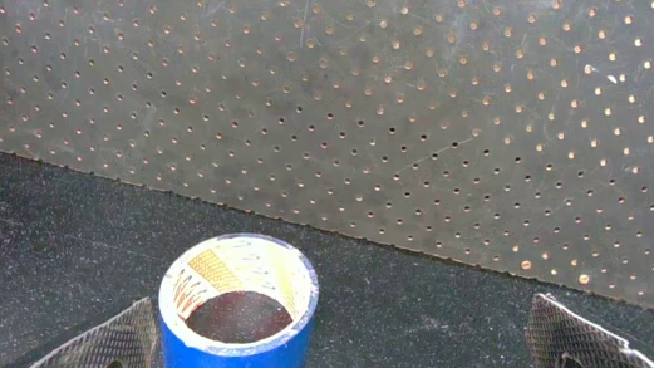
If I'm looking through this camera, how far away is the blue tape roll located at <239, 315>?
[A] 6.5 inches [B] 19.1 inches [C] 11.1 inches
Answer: C
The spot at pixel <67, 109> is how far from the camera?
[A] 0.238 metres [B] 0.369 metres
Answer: B
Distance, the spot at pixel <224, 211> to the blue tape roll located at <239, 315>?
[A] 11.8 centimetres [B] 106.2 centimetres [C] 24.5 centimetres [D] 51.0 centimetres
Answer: A
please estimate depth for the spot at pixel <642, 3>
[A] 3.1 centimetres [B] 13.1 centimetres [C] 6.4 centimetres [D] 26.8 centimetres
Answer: D
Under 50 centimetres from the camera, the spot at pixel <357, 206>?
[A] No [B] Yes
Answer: B
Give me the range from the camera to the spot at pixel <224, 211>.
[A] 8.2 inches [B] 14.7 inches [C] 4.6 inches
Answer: B
